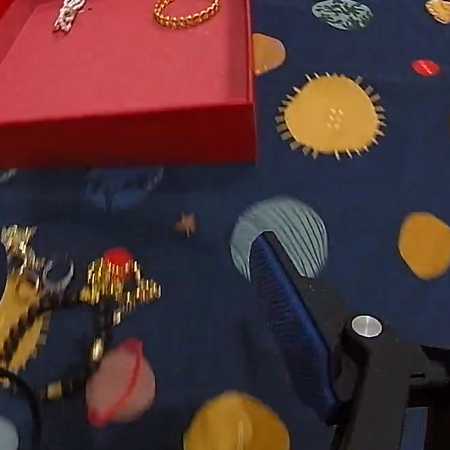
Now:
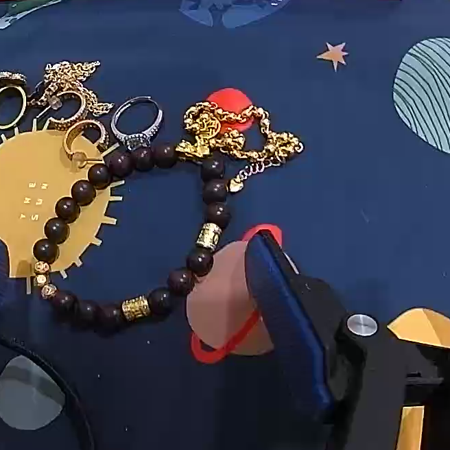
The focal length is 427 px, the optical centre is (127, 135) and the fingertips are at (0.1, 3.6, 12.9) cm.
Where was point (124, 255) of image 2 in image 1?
[49, 364]
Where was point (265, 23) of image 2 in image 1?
[141, 204]
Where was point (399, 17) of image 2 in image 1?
[247, 182]
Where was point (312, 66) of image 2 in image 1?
[170, 234]
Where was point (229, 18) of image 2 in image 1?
[117, 201]
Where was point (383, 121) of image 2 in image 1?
[219, 270]
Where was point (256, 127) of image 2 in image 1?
[131, 278]
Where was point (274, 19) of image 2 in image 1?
[148, 199]
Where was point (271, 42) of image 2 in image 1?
[145, 216]
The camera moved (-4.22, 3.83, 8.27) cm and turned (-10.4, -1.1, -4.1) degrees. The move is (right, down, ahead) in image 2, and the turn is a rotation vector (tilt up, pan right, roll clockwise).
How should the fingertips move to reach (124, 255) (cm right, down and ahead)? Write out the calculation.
Same point in image 1: (49, 364)
Lens distortion: too large to triangulate
Estimated depth ≈ 13.1 cm
Right of the camera = (x − centre x) × depth ÷ focal length = (124 − 127) × 13.1 ÷ 427 = -0.1 cm
Down from the camera = (y − centre y) × depth ÷ focal length = (255 − 135) × 13.1 ÷ 427 = 3.7 cm
From the fingertips = (right, down, depth) − fingertips = (-0.1, 3.7, 13.1) − (0.1, 3.6, 12.9) = (-0.2, 0.1, 0.2) cm
Between the fingers? yes
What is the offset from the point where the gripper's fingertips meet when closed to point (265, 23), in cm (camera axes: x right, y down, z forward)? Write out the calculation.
Same point in image 1: (141, 204)
Lens distortion: significant, but it mostly cancels in the depth
With the camera's turn undone = (141, 204) rotated by (10.4, 1.1, 4.1) degrees = (147, 127)
Shift in x = 147 − 265 = -118 px
Pixels from centre = 147 − 127 = 20 px
Depth = (focal length × move right − pixels from centre × move ahead) ÷ shift = (427 × (-4.22) − 20 × 8.27) ÷ (-118) = (-1801.94 − 165.4) ÷ (-118) = -1967.34 ÷ (-118) = 16.7 cm
Right of the camera ≈ 5.7 cm
Down from the camera ≈ -4.7 cm
From the fingertips = (right, down, depth) − fingertips = (5.7, -4.7, 16.7) − (0.1, 3.6, 12.9) = (5.6, -8.3, 3.8) cm
Between the fingers? no
